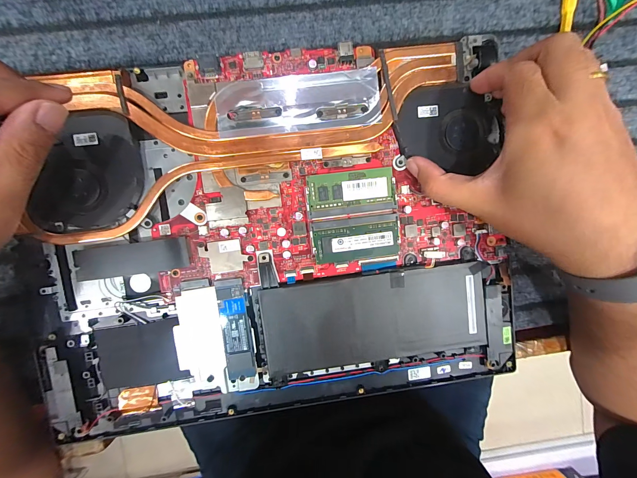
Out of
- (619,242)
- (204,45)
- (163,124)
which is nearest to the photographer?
(619,242)

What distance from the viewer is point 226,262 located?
0.700ft

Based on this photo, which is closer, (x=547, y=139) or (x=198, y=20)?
(x=547, y=139)

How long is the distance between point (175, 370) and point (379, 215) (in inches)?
8.38

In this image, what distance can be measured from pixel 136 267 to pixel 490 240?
29.4cm

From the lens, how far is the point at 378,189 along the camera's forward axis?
0.708 ft

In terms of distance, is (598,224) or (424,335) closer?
(598,224)

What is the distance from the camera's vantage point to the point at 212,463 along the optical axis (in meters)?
0.42

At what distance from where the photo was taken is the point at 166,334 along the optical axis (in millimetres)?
224

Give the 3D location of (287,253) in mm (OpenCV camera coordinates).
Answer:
(-25, 11, 218)

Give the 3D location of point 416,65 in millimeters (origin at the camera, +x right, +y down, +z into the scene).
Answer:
(76, -135, 211)

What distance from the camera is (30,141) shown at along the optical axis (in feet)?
0.47

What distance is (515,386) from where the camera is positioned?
114.1 centimetres

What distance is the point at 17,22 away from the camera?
0.21 m

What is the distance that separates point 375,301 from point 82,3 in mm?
331

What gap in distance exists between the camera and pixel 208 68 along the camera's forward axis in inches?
8.01

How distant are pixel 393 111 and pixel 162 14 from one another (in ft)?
0.66

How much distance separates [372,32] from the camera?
8.98 inches

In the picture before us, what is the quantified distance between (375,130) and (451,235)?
0.350 ft

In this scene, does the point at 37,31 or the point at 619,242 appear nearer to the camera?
the point at 619,242

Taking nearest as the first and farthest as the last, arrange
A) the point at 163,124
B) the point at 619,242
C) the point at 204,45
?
1. the point at 619,242
2. the point at 163,124
3. the point at 204,45

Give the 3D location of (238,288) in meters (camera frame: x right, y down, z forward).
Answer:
(-0.064, 0.039, 0.216)

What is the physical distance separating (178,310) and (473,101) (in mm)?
291
